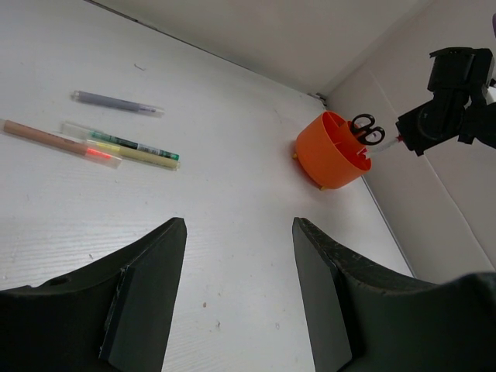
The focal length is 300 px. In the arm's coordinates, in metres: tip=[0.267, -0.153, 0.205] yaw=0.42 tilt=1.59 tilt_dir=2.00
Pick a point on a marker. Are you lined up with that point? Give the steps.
Marker: at (73, 129)
Spot straight below the gripper: (111, 323)
Gap right in the image ≈ -0.102 m
Gap up in the image ≈ 0.192 m
Image right, in the arm's axes = (cos(yaw), sin(yaw)) = (cos(0.42), sin(0.42)) = (0.913, 0.408)
Image up, in the arm's axes = (-sin(yaw), cos(yaw)) = (-0.408, 0.913)
Move = gap right · image right + gap up · image up = -0.102 · (0.913, 0.408) + 0.192 · (-0.408, 0.913) = (-0.171, 0.134) m
Goal = tip + move = (0.267, -0.153) + (-0.171, 0.134) = (0.096, -0.019) m
Distance to move = √((-0.171)² + 0.134²) = 0.217 m
Lined up (within 0.02 m)? 0.217 ≥ 0.02, so no
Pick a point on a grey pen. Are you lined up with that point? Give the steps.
Grey pen: at (81, 96)
Spot straight below the gripper: (111, 323)
Gap right in the image ≈ -0.112 m
Gap up in the image ≈ 0.244 m
Image right, in the arm's axes = (cos(yaw), sin(yaw)) = (cos(0.42), sin(0.42)) = (0.913, 0.408)
Image up, in the arm's axes = (-sin(yaw), cos(yaw)) = (-0.408, 0.913)
Move = gap right · image right + gap up · image up = -0.112 · (0.913, 0.408) + 0.244 · (-0.408, 0.913) = (-0.202, 0.177) m
Goal = tip + move = (0.267, -0.153) + (-0.202, 0.177) = (0.065, 0.024) m
Distance to move = √((-0.202)² + 0.177²) = 0.269 m
Lined up (within 0.02 m)? 0.269 ≥ 0.02, so no
